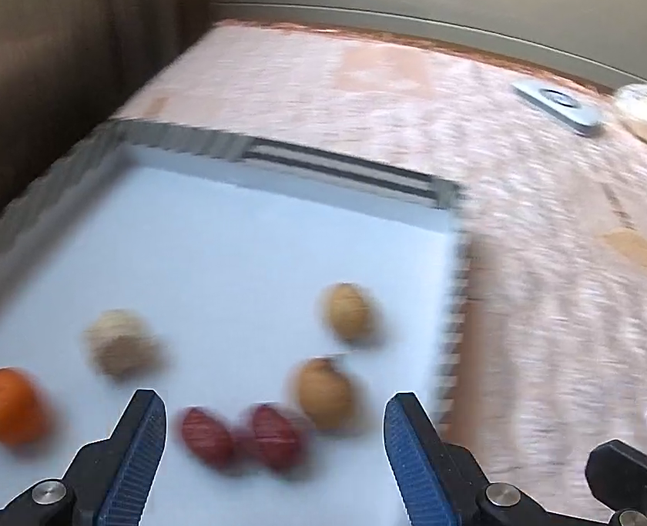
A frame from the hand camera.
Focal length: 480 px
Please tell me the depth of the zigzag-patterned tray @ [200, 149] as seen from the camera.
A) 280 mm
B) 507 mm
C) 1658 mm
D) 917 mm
A)

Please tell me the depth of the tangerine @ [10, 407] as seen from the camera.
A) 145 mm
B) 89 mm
A)

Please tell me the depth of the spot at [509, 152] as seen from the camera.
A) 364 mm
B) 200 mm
A)

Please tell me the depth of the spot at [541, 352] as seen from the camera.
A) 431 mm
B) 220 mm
B)

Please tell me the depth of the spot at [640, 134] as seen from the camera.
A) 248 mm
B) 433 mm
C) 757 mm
B)

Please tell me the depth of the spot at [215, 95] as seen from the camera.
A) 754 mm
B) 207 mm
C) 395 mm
C)

